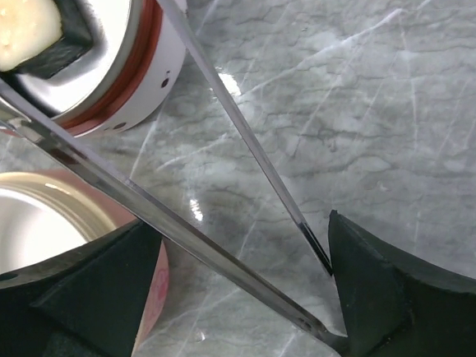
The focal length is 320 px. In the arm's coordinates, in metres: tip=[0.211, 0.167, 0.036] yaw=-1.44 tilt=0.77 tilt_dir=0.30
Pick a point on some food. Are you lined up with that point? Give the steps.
Food: at (37, 31)
Where the gripper would land if it went straight down: (254, 207)
Offset right in the image ≈ -0.098 m
Offset up in the image ≈ 0.088 m
Image right, in the arm's axes = (cos(yaw), sin(yaw)) = (cos(-1.44), sin(-1.44)) = (0.130, -0.991)
Image up, in the arm's axes = (-sin(yaw), cos(yaw)) = (0.991, 0.130)
Move = offset right × image right + offset up × image up = -0.098 × (0.130, -0.991) + 0.088 × (0.991, 0.130) = (0.074, 0.109) m
New position = tip + move = (0.211, 0.167) + (0.074, 0.109) = (0.285, 0.276) m
Distance to move = √(0.074² + 0.109²) = 0.132 m
Lined up (within 0.02 m)? 0.132 ≥ 0.02, so no
